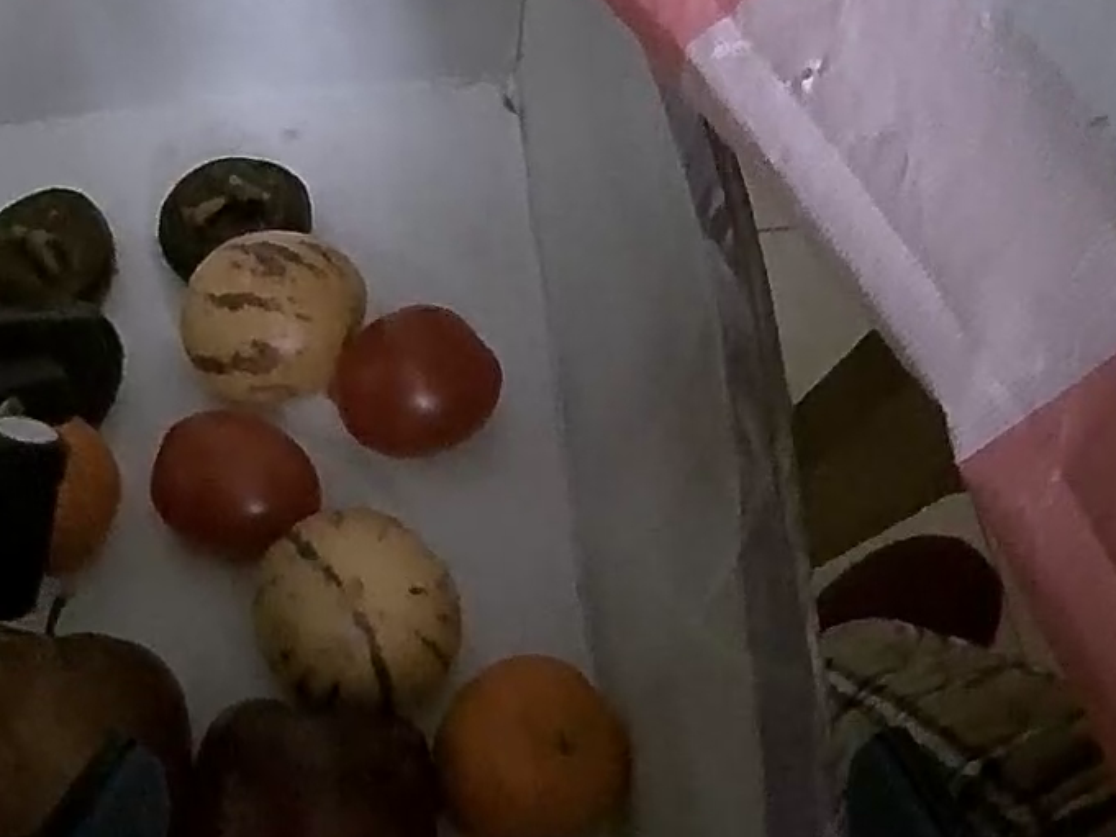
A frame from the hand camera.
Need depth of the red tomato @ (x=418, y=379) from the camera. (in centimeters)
23 cm.
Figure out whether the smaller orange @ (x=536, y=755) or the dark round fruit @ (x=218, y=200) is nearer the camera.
The smaller orange.
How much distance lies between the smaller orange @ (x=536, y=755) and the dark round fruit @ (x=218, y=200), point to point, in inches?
6 in.
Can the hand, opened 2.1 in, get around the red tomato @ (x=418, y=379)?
Yes.
